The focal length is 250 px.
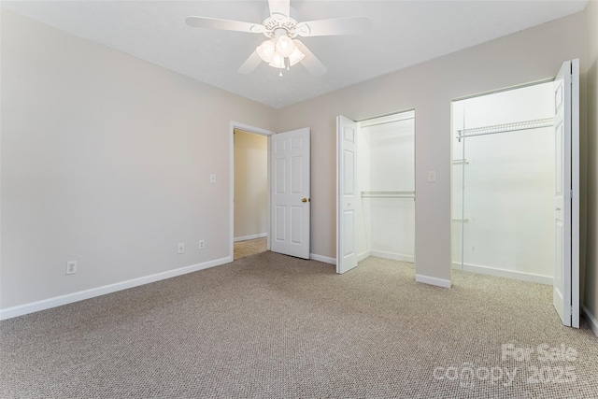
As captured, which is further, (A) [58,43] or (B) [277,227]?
(B) [277,227]

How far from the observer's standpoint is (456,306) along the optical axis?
2.23 meters

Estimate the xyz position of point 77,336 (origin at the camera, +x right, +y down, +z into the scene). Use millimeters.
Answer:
(-1583, 980, 1796)

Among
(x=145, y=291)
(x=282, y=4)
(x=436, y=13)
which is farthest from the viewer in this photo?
(x=145, y=291)

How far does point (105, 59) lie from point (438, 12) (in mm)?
3147

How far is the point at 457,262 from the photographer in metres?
3.40

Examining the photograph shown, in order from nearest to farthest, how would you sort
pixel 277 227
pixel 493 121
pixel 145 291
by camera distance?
pixel 145 291
pixel 493 121
pixel 277 227

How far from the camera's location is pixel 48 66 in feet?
7.36

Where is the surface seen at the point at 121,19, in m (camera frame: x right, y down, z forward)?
(-1.52, -1.54, 2.16)

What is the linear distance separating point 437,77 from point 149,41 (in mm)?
2997

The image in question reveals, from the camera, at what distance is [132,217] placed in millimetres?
2764

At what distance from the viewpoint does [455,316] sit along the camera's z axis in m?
2.06

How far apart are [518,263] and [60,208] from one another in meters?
4.88

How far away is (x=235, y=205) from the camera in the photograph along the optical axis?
5.61m

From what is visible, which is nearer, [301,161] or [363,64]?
[363,64]

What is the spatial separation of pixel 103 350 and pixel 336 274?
7.68 ft

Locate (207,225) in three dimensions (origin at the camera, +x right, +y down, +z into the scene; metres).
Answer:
(-1.25, 0.36, 3.46)

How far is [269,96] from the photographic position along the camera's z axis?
3857 millimetres

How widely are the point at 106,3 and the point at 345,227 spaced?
312 centimetres

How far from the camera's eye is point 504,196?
308cm

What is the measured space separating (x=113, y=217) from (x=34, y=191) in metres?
0.63

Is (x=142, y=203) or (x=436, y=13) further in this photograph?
(x=142, y=203)

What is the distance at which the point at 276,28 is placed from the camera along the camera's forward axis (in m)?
1.87
